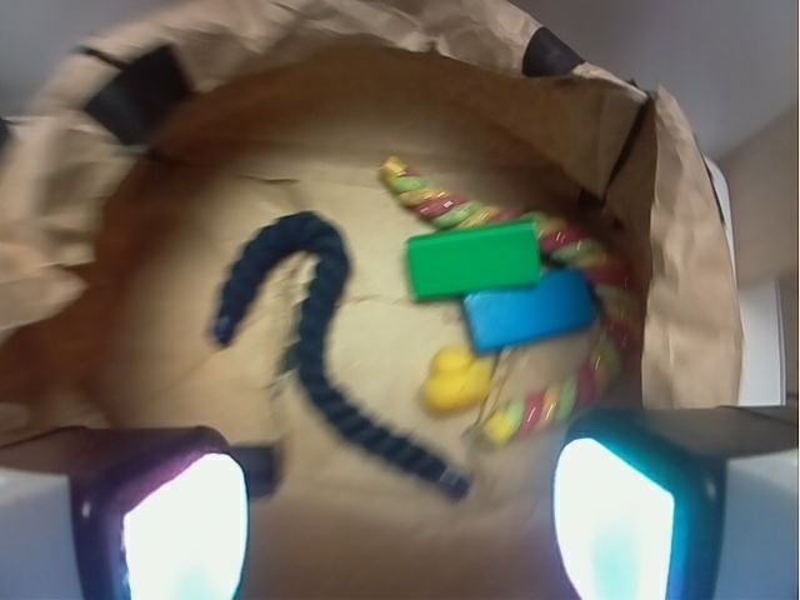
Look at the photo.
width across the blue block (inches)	1
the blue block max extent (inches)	3
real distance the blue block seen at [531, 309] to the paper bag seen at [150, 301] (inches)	8
